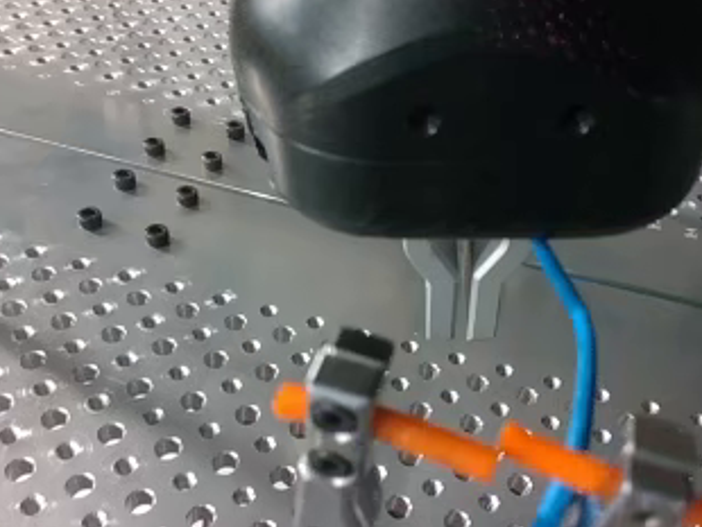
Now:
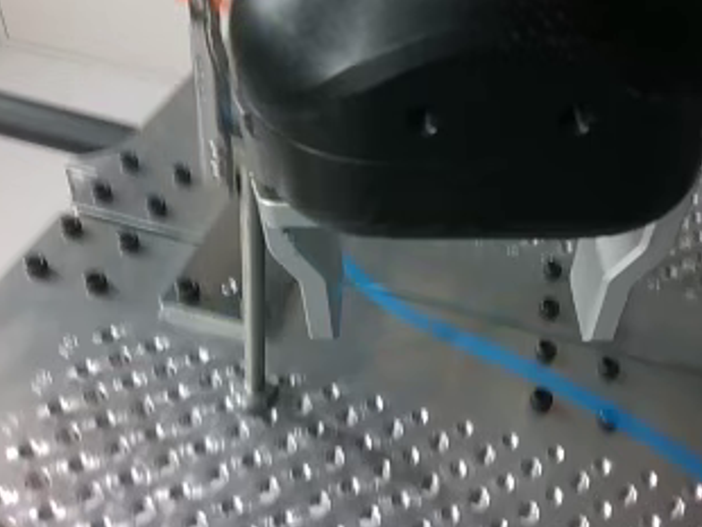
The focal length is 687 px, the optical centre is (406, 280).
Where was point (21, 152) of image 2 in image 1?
out of view
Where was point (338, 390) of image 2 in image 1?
out of view
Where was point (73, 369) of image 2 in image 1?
out of view
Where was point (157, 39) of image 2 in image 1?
out of view
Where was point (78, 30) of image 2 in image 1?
out of view
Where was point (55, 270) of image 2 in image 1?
out of view
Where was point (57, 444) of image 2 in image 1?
out of view
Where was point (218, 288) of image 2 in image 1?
out of view
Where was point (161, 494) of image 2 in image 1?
out of view
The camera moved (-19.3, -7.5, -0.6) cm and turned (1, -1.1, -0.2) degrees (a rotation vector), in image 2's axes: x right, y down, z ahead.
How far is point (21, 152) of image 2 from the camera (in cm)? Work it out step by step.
Same point in image 1: out of view, so can't triangulate
Depth ≈ 148.8 cm
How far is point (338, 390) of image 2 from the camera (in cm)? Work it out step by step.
Same point in image 1: out of view, so can't triangulate
Depth ≈ 30.2 cm
